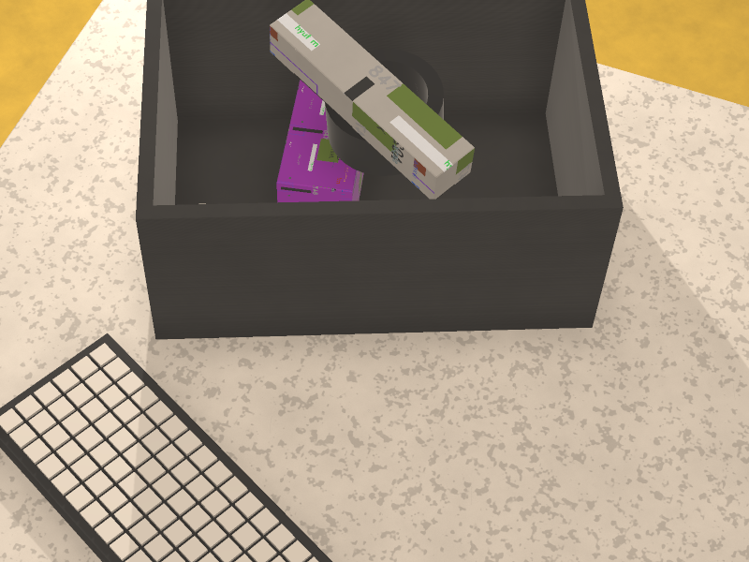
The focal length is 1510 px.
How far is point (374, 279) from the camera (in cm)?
125.0
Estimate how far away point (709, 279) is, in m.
1.359
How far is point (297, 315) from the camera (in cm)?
128.7
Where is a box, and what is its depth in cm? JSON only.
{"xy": [371, 99], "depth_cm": 124.9}
